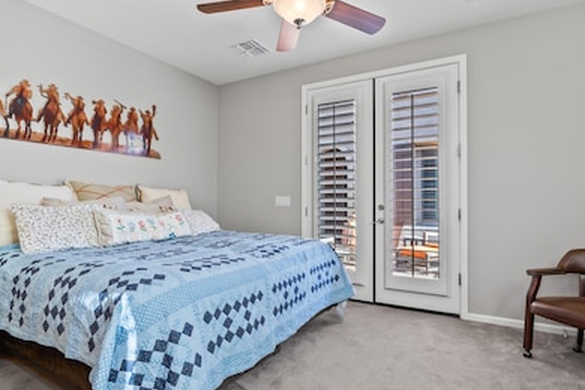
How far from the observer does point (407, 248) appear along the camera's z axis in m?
3.56

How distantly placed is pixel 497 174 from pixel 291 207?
2.20 m

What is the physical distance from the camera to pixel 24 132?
3.03m

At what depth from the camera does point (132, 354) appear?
1477 mm

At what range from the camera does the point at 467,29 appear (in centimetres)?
333

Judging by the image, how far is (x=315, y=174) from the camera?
164 inches

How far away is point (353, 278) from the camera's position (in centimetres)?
387

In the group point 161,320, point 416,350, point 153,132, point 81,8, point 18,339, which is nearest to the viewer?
point 161,320

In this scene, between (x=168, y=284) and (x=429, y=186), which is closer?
(x=168, y=284)

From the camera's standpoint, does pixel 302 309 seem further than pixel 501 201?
No

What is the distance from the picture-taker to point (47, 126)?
10.4ft

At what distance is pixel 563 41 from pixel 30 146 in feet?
14.9

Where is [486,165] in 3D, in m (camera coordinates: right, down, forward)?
(1.77, -0.26, 3.22)

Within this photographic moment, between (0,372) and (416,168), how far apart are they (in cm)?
358

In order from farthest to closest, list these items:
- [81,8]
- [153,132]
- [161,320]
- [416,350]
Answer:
[153,132]
[81,8]
[416,350]
[161,320]

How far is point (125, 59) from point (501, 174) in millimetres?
3858

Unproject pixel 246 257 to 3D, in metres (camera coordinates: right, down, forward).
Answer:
(-0.29, 0.41, 2.33)

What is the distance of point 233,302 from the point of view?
1.95m

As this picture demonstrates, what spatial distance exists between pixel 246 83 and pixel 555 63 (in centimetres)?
333

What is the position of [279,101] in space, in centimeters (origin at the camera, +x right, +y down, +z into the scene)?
(-15, -115, 445)

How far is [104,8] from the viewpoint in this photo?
3.06m

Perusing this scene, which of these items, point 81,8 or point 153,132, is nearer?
point 81,8

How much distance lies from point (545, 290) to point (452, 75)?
2065 mm
